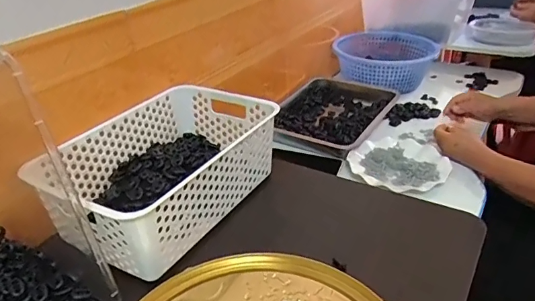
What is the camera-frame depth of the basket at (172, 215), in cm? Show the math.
Edge pixels: (52, 222), (278, 105)
Real size across the line of sight: about 35.0 cm
Size in the image = sqrt((278 - 52)^2 + (222 - 105)^2) = 254 px
Focal length: about 440 px
Depth = focal length * real size / size in the image = 440 * 35.0 / 254 = 60.6 cm
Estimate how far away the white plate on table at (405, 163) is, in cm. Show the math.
Edge pixels: (349, 166), (450, 160)
Real size across the line of sight: about 19.9 cm
Size in the image = sqrt((450 - 349)^2 + (166 - 160)^2) = 101 px
Depth = focal length * real size / size in the image = 440 * 19.9 / 101 = 86.7 cm
